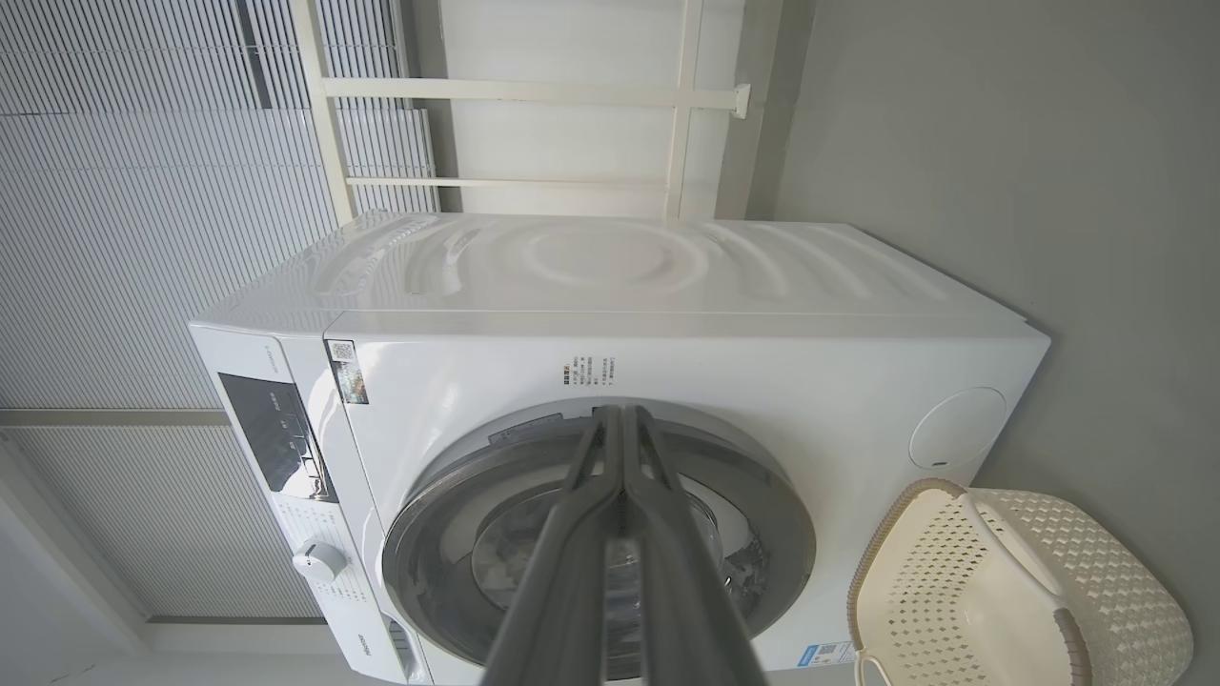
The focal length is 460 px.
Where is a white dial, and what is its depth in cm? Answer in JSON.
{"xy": [319, 560], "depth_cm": 52.1}
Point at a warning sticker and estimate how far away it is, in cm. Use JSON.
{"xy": [586, 370], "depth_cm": 40.4}
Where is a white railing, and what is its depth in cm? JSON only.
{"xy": [680, 98], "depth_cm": 96.2}
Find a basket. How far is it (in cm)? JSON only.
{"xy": [1002, 598], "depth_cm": 49.6}
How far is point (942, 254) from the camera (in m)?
0.562
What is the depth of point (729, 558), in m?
0.501
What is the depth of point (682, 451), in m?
0.393
